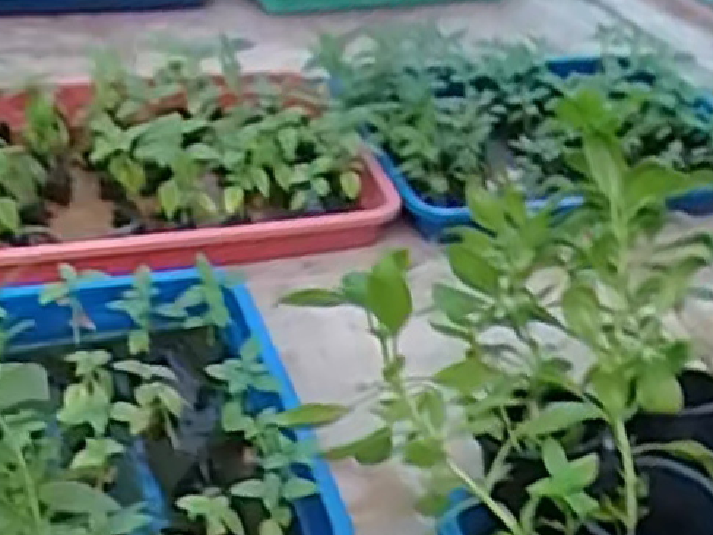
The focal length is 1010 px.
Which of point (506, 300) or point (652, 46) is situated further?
point (652, 46)

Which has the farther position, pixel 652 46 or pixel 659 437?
pixel 652 46

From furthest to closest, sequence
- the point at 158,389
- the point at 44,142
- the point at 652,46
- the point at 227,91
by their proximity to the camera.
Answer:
the point at 652,46
the point at 227,91
the point at 44,142
the point at 158,389

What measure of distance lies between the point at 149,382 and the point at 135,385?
0.068 ft

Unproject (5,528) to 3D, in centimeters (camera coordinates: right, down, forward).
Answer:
(-11.1, 8.2, 32.4)

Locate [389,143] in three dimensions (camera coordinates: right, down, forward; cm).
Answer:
(3.0, -11.4, 93.1)

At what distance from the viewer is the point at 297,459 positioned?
0.584 meters

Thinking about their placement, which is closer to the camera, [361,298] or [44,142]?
[361,298]

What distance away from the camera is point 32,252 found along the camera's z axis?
0.776m

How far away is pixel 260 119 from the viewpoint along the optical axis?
90.8cm

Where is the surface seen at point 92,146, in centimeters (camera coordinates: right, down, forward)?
(-23.1, -10.6, 89.5)

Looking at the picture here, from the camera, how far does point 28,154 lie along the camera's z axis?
887mm

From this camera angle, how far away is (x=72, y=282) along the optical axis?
71.7 centimetres

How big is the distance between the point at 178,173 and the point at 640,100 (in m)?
0.492

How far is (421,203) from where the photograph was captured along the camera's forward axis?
882 millimetres

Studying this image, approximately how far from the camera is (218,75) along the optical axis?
38.29 inches

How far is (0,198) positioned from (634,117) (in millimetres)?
620

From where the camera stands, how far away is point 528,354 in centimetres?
55.7

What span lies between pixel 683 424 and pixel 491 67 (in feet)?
1.859

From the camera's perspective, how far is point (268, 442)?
617 millimetres

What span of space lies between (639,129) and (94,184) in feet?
1.780

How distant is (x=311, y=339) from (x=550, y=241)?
257 millimetres

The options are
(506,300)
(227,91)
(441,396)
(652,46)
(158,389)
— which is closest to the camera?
(441,396)
